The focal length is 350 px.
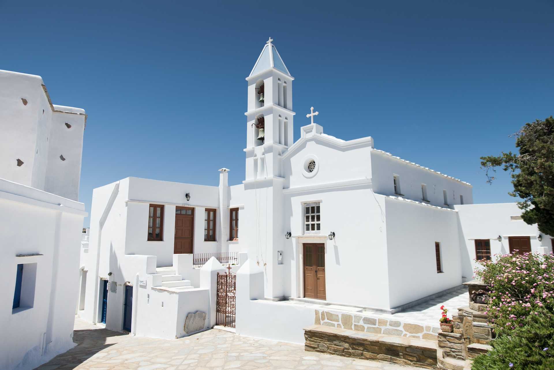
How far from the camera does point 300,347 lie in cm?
869

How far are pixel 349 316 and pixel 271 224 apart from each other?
7.21m

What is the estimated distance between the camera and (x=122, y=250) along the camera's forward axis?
52.4ft

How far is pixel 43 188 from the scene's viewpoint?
13.8 meters

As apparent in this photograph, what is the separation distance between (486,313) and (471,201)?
20.1 metres

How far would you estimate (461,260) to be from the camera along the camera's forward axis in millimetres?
18281

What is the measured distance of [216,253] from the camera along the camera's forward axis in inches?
729

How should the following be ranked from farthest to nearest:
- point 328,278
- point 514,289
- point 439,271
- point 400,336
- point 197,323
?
point 439,271 > point 328,278 > point 197,323 > point 400,336 > point 514,289

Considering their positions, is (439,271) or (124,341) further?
(439,271)

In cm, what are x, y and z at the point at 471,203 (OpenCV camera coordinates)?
(1323, 125, 2388)

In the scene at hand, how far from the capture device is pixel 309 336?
8.31 meters

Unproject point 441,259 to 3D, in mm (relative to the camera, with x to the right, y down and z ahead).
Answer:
(7634, 3440, 16234)

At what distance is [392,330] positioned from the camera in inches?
294

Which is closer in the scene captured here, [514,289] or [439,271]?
[514,289]

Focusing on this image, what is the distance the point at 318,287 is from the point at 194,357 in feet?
21.8

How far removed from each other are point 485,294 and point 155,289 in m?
10.5

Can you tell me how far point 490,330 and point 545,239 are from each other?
1292 cm

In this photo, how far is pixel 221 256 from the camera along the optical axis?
18375 mm

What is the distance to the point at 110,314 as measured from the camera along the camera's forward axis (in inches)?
639

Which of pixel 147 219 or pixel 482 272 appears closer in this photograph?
pixel 482 272

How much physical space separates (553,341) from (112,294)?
16578 millimetres

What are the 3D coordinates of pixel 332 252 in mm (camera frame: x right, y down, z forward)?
(2162, 2620, 13578)

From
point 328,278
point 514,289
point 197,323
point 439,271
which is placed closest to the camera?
point 514,289
